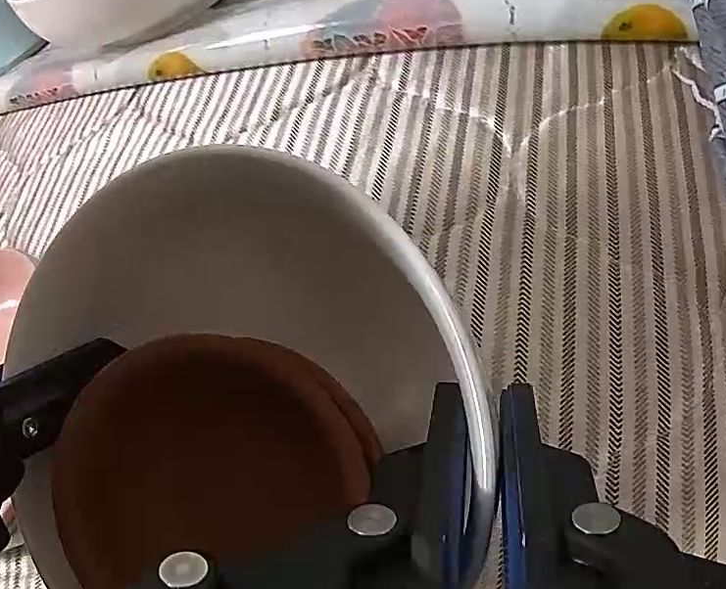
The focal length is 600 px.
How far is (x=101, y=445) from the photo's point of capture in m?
0.125

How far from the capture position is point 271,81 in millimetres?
298

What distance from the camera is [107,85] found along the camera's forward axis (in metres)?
0.330

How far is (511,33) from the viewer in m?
0.247

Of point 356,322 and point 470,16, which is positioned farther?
point 470,16

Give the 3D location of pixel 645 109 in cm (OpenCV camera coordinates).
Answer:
(11.7, -7.8, 22.4)

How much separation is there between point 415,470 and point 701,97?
0.708 ft

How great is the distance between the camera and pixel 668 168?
0.209 meters

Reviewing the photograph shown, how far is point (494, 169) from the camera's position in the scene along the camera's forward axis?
0.234 metres

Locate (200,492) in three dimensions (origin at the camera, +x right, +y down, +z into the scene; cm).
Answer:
(-3.7, 4.4, 12.6)

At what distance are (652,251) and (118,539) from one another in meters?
0.190

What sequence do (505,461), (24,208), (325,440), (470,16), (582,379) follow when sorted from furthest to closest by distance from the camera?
(24,208) → (470,16) → (582,379) → (325,440) → (505,461)

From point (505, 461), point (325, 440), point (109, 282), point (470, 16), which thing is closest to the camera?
point (505, 461)

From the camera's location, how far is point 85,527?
0.387 ft

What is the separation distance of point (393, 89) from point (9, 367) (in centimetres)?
20.7

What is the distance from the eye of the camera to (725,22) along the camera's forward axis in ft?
0.562

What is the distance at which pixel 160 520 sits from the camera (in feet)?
0.405

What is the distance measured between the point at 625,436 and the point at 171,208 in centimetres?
14.8

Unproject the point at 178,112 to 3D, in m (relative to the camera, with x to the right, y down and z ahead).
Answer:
(-0.104, -0.097, 0.311)

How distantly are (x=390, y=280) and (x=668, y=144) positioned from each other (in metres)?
0.154

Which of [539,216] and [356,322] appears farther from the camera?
[539,216]

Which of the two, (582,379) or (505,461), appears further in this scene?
(582,379)

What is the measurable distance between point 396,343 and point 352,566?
0.219ft
